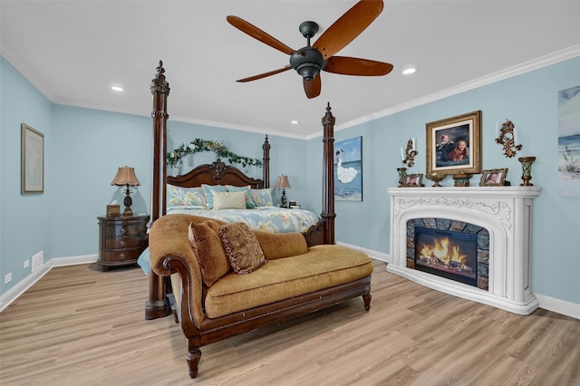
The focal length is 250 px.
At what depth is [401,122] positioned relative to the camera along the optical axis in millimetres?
3961

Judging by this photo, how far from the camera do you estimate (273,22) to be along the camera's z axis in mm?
2029

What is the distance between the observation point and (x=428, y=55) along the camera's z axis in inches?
98.5

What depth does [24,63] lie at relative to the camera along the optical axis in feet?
8.86

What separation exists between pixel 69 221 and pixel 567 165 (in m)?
6.36

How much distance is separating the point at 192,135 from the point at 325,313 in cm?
394

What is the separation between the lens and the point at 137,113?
426 cm

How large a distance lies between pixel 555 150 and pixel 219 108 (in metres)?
4.29

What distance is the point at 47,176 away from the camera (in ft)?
11.8

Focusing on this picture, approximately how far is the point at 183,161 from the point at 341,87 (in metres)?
3.11

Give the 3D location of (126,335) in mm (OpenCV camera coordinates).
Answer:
(-1339, 1168, 2018)

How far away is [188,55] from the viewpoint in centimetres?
252

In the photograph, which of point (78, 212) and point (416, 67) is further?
point (78, 212)

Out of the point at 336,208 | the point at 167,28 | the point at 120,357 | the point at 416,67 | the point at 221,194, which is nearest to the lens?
the point at 120,357

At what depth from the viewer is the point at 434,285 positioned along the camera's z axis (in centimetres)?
307

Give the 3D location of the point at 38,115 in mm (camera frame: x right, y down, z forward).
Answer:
(-3325, -1025, 3260)

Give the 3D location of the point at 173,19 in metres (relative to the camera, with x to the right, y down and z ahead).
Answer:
(-0.94, -1.41, 2.00)

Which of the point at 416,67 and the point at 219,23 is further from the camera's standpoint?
the point at 416,67

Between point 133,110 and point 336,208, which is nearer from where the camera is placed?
point 133,110

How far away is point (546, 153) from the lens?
2.55 m

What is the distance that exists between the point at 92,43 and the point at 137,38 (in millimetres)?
492

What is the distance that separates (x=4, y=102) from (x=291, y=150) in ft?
14.8

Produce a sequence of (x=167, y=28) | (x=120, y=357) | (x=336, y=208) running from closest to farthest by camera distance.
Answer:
(x=120, y=357)
(x=167, y=28)
(x=336, y=208)
